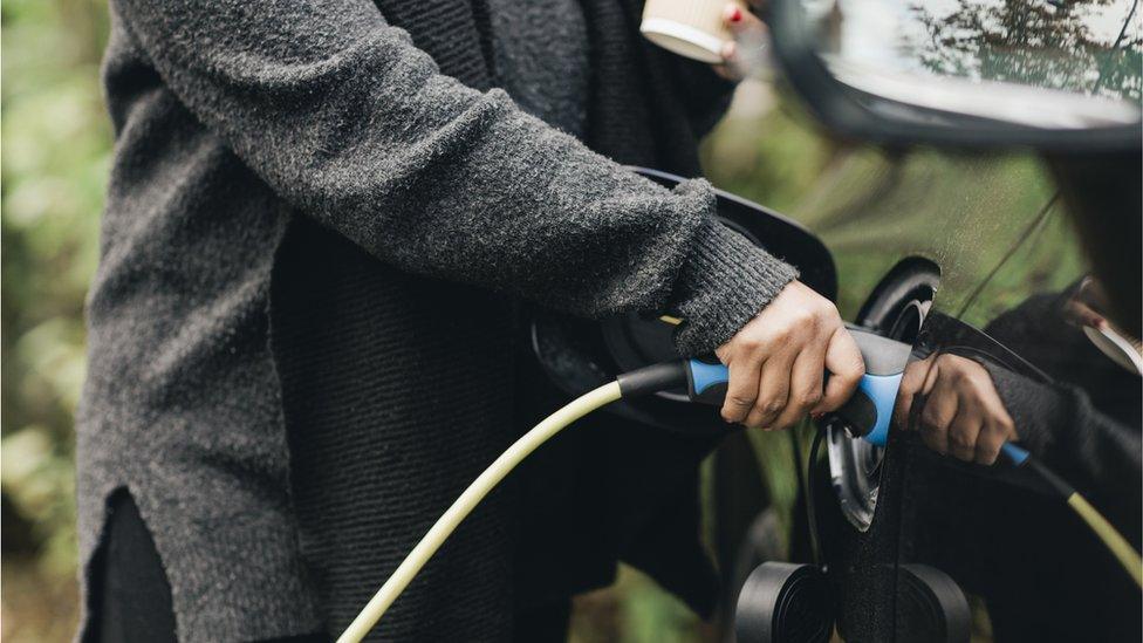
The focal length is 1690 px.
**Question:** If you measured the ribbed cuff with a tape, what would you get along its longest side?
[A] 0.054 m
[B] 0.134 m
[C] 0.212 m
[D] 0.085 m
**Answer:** D

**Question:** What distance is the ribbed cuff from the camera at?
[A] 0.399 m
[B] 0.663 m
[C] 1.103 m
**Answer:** C

